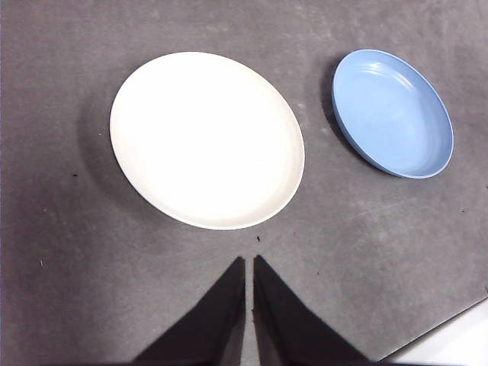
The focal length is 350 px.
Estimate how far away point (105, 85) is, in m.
0.356
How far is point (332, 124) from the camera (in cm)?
45.4
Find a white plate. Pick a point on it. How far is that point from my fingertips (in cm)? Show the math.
Where the fingertips would meet: pixel (252, 266), depth ≈ 12.3 cm
White plate: pixel (207, 139), depth ≈ 37.1 cm
Ahead = object depth − fingertip depth = 37.1 − 12.3 = 24.8 cm
Right of the fingertips ≈ -4.7 cm
Down from the fingertips ≈ -7.7 cm
Straight-line distance = √(ahead² + right² + down²) = √(24.8² + (-4.7)² + (-7.7)²) = 26.4 cm
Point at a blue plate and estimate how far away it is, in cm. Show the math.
Pixel: (393, 113)
Edges: (339, 63), (444, 168)
Size in the image = √((444 − 339)² + (168 − 63)²) = 148 px
True size ≈ 19.7 cm
Distance from the camera = focal length × true size / size in the image = 350 × 19.7 / 148 = 46.6 cm
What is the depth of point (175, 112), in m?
0.369
